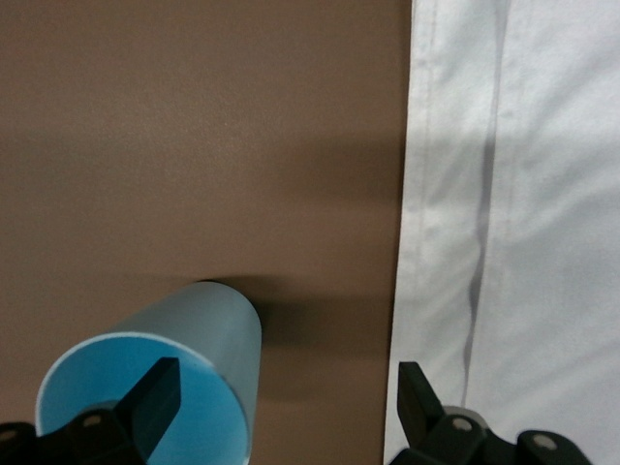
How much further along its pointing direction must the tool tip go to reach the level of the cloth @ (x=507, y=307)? Approximately 1.5 in
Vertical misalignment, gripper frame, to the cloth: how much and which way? Up by 0.8 in
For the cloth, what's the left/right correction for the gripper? Right by 4.5 in
